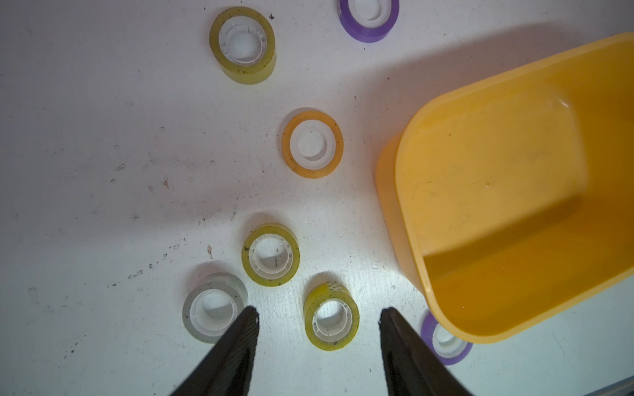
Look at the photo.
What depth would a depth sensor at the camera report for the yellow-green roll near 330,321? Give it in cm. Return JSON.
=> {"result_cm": 20.6}
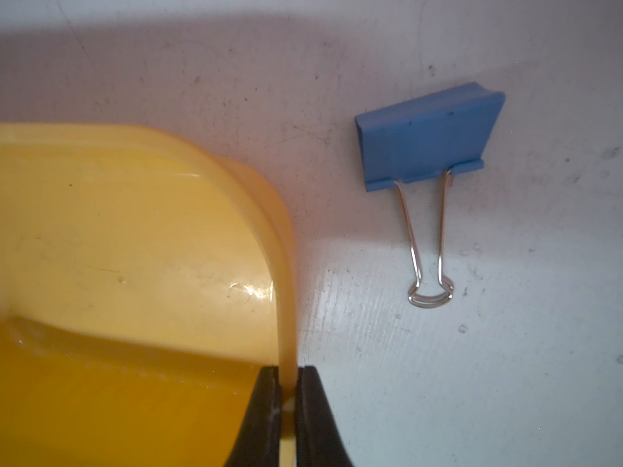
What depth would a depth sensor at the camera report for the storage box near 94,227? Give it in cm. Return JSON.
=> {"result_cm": 14.9}
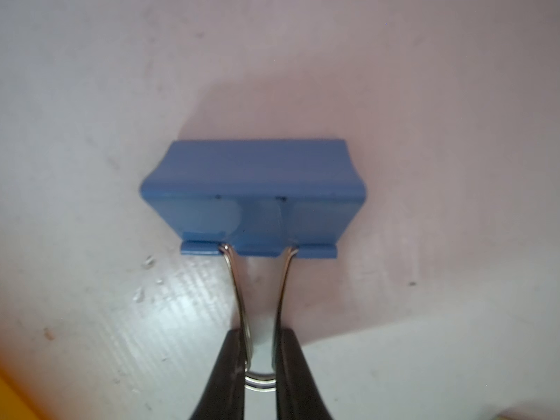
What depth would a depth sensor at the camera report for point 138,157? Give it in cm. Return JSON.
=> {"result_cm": 7.1}
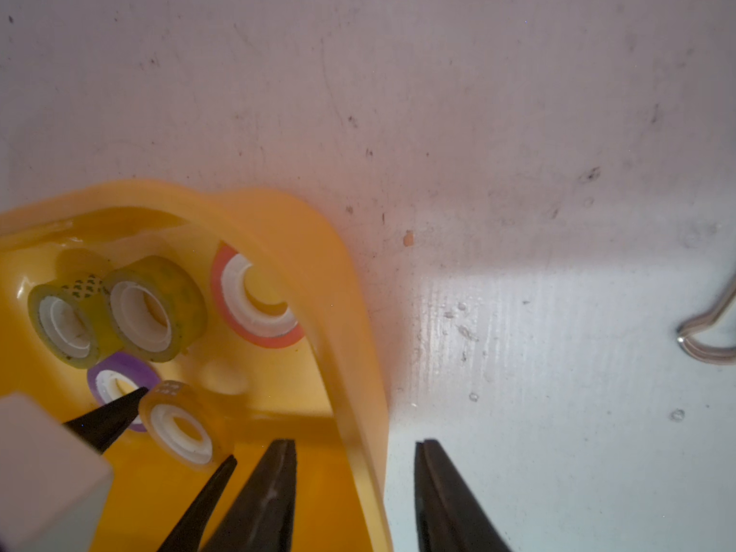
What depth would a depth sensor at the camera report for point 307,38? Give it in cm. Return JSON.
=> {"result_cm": 11.4}
